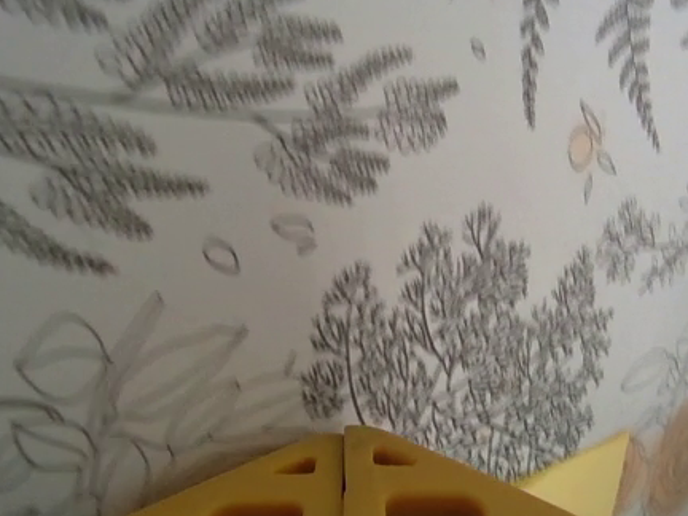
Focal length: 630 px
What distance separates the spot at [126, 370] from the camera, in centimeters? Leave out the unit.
7.2
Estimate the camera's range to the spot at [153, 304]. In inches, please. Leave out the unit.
2.8
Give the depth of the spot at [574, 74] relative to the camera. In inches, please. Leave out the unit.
4.2
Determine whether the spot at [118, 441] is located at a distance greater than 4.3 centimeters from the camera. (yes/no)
yes
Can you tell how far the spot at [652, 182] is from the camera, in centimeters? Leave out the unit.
13.2
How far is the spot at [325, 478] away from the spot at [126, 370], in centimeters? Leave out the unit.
2.7
